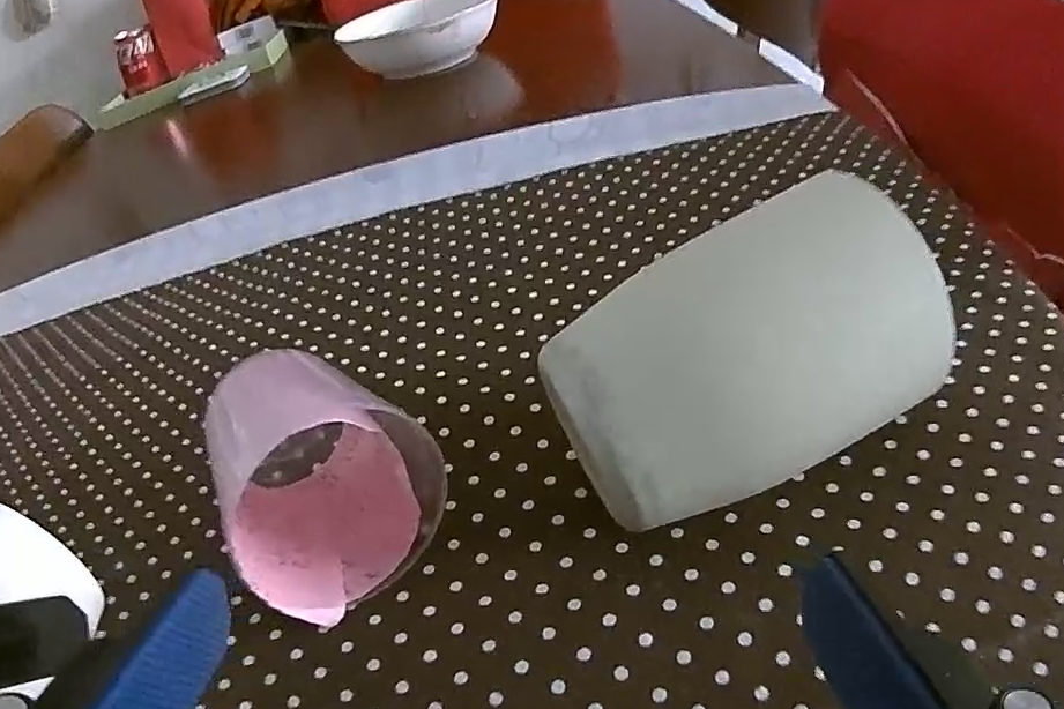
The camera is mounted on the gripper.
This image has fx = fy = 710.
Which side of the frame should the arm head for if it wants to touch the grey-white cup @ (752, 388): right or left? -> right
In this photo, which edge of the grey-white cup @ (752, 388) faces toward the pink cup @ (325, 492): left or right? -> left
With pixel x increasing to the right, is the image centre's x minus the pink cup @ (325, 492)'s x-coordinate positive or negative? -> positive
